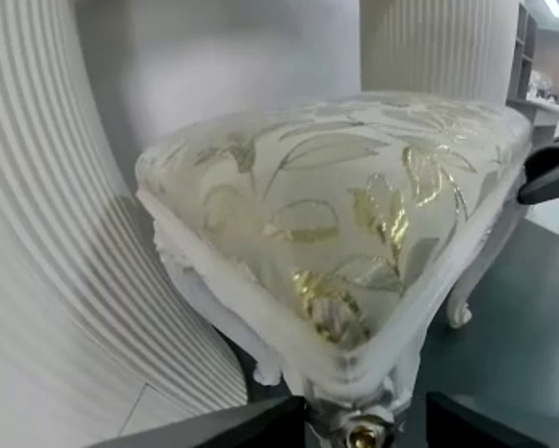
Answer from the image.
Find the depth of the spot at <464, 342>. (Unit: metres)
0.330 m

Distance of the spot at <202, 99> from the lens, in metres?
0.466 m

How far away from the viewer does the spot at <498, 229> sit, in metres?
0.245 m

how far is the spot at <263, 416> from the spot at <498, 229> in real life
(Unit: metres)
0.357 m

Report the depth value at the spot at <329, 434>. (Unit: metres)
0.065 m

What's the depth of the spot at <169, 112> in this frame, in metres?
0.444 m

